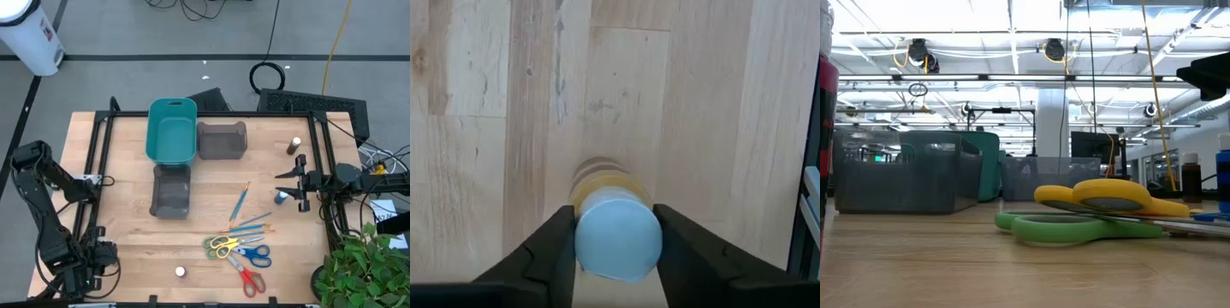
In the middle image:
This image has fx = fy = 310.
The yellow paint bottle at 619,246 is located 1.6cm from the end effector's fingertips.
